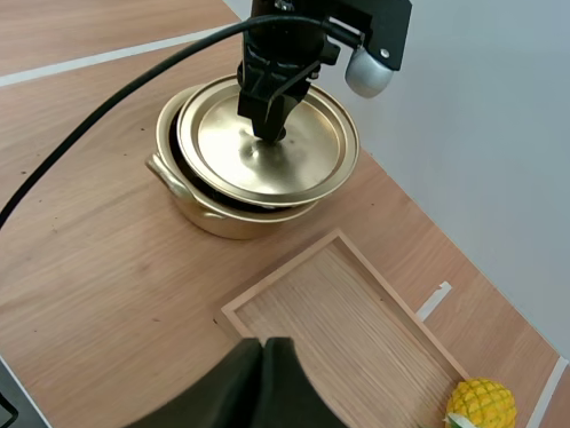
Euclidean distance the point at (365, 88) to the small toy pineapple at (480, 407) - 28.0cm.
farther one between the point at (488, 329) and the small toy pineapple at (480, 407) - The point at (488, 329).
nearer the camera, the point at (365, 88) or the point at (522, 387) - The point at (365, 88).
